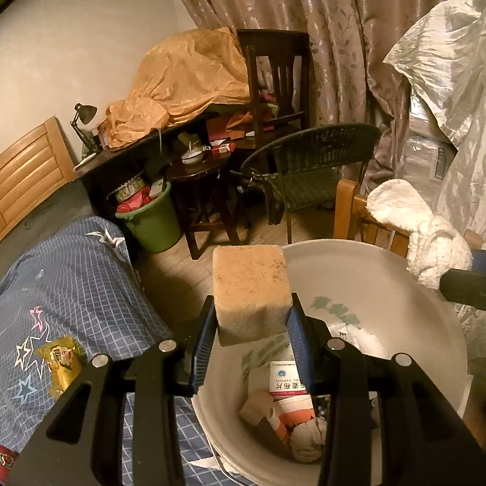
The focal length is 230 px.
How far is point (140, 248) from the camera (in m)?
1.21
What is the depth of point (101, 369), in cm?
5.6
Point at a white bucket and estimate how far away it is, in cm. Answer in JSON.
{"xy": [338, 279], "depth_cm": 27.4}
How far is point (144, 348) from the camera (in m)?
0.23
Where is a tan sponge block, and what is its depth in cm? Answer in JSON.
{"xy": [251, 286], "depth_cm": 10.7}
